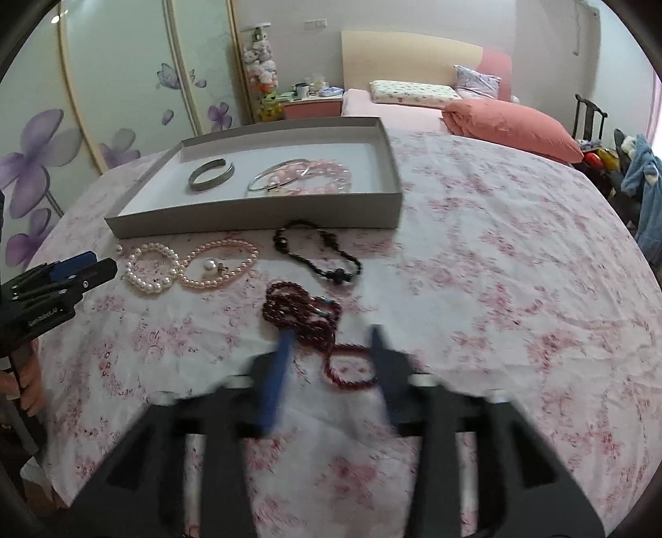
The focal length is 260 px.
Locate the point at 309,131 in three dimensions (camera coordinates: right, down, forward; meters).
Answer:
(-0.031, -0.197, 0.329)

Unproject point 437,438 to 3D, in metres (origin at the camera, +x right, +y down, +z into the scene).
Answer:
(0.027, 0.043, 0.050)

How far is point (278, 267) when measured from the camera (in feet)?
0.611

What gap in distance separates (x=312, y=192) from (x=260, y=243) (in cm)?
6.6

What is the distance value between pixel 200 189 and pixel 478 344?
12.58 inches

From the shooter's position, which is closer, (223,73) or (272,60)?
(223,73)

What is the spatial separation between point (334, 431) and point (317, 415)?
0.041ft

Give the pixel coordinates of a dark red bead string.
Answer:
(306,319)

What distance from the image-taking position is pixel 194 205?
0.192 metres

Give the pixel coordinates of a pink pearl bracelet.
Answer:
(224, 265)

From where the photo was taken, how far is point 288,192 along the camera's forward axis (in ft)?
0.747

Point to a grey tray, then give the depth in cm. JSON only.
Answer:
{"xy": [265, 215], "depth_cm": 20.0}

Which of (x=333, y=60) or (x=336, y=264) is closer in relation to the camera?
(x=336, y=264)

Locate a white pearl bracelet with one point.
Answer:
[151, 269]

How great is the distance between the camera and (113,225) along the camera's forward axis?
21.5cm

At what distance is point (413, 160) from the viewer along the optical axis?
0.285m

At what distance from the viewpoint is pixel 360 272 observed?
17.1cm

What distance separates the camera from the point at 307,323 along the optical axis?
15.1cm

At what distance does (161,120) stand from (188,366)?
4.898 feet

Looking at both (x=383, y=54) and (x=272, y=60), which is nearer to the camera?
(x=383, y=54)

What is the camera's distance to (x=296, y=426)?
0.114m
